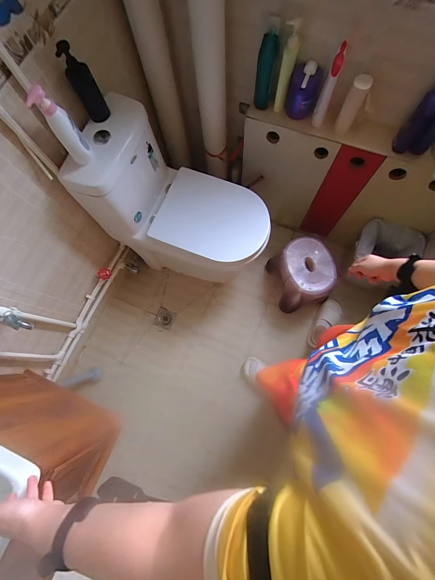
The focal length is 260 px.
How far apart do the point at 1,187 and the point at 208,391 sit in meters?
1.108

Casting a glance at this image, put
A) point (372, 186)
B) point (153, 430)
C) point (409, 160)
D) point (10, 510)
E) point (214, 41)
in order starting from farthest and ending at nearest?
1. point (153, 430)
2. point (372, 186)
3. point (409, 160)
4. point (214, 41)
5. point (10, 510)

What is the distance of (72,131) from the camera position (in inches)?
26.63

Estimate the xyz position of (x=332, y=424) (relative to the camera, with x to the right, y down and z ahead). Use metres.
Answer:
(0.107, 0.125, 0.236)

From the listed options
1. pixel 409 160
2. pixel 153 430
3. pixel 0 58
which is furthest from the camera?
pixel 153 430

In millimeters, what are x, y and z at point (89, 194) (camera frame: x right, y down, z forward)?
(-397, -295, 795)

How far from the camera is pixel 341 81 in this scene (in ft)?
2.532

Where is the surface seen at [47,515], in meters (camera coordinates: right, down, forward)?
(-0.214, 0.284, 0.317)

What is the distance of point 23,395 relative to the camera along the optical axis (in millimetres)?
818

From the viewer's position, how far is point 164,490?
3.639 ft

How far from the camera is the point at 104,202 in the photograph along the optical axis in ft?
2.744

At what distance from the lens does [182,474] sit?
115.8cm

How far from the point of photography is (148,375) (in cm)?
123.6

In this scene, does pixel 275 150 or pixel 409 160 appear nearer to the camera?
pixel 409 160

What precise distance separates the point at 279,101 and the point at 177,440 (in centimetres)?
146.3

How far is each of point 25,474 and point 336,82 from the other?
125.6cm

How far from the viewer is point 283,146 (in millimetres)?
1000

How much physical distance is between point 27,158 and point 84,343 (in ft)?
2.954

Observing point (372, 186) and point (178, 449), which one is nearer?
point (372, 186)

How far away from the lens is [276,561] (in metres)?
0.161

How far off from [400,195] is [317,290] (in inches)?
18.09

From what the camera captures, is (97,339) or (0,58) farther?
(97,339)

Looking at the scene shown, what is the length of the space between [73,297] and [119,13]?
95.6 cm
